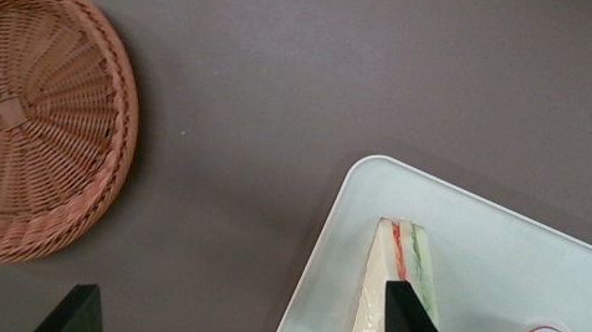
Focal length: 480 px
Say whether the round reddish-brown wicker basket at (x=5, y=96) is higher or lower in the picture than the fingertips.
higher
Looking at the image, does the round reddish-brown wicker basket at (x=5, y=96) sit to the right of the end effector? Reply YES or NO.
NO
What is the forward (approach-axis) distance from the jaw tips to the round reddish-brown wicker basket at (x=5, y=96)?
35.4 cm
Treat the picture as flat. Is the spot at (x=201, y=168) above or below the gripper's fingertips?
above
